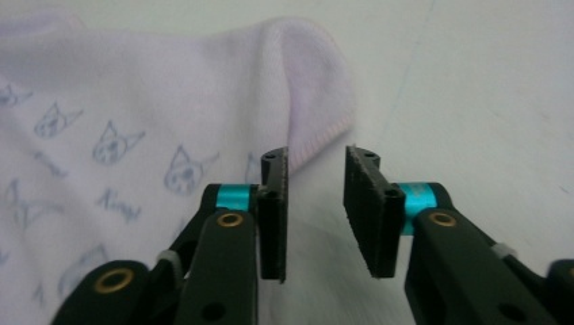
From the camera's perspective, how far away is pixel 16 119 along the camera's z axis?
0.18m

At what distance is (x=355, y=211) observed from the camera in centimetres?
9.1

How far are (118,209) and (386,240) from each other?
0.402 feet

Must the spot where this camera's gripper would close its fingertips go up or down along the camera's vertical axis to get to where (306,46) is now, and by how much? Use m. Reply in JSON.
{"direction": "up", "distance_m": 0.062}

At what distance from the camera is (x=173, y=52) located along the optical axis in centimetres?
18.0

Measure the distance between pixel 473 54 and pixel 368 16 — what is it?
0.07 meters

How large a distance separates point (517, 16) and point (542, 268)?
141mm

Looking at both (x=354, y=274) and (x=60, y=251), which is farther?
(x=60, y=251)

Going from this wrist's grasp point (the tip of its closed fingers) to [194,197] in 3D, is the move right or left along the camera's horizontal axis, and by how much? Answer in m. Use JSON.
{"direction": "left", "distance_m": 0.050}

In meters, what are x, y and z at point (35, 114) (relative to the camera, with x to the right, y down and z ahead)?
(-0.157, -0.030, 0.183)

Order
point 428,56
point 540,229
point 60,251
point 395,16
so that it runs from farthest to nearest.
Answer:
point 395,16
point 428,56
point 60,251
point 540,229

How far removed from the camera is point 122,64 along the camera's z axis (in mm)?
181

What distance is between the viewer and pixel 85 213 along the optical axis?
0.458 feet

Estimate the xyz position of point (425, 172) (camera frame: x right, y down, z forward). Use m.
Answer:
(0.059, 0.004, 0.124)

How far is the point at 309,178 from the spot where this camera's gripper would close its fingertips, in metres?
0.01

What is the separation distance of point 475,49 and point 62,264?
0.744 feet

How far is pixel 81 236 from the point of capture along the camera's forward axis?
13.3cm

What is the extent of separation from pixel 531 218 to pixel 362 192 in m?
0.07

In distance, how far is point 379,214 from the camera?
7.3 cm

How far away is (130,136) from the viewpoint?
0.529 feet

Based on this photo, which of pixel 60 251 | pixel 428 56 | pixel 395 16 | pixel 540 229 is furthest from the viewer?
pixel 395 16

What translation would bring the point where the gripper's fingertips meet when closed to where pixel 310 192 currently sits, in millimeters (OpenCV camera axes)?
(2, 7, 15)

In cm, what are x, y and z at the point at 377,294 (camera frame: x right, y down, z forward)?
(3.2, 4.7, 10.3)

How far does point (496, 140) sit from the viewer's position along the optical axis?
0.13 m

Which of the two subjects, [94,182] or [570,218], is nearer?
[570,218]
